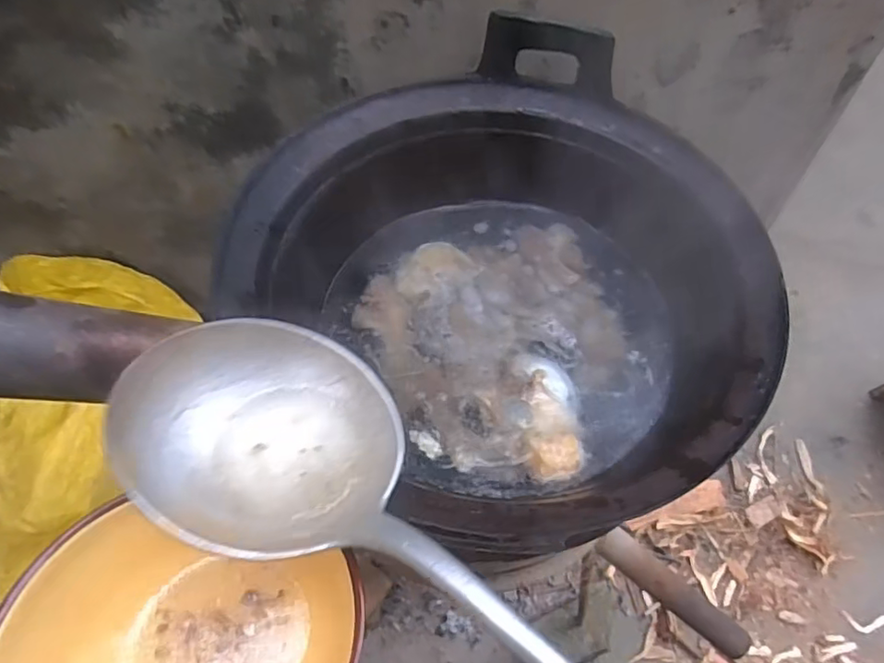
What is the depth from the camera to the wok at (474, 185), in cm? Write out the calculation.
Opposite edges: (347, 105), (676, 500)
True span across the line of sight ≈ 41.8 cm
Span in pixels = √((676 - 347)² + (500 - 105)²) = 514 px
Focal length ≈ 590 px
Distance = focal length · true span / span in pixels = 590 · 41.8 / 514 = 48.0 cm
